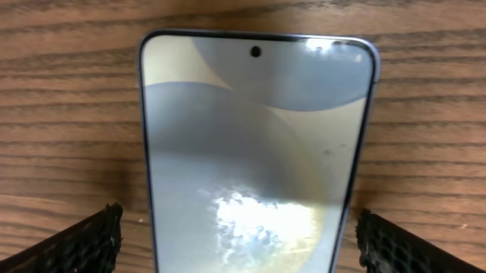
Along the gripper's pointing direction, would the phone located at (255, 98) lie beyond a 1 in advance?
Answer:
no
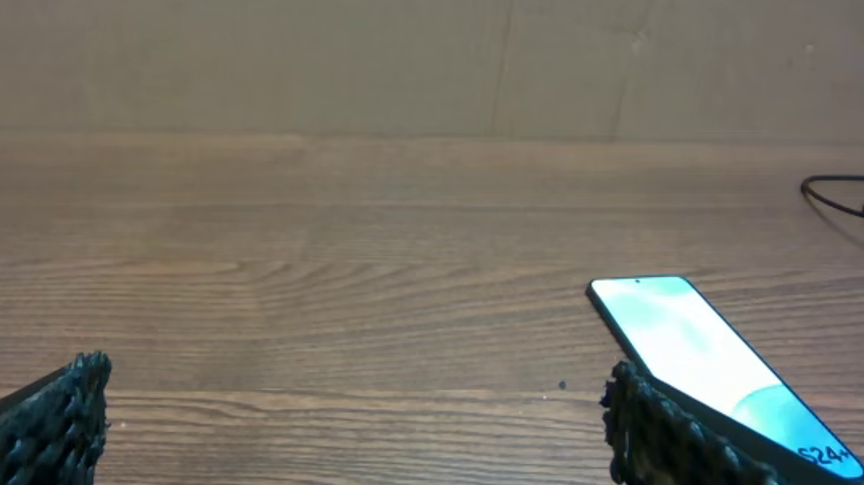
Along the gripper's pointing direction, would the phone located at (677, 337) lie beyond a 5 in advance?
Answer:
yes
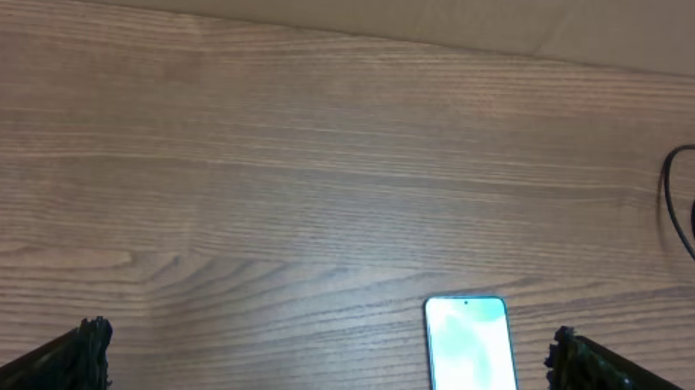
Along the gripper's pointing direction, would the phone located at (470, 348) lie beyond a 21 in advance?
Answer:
no
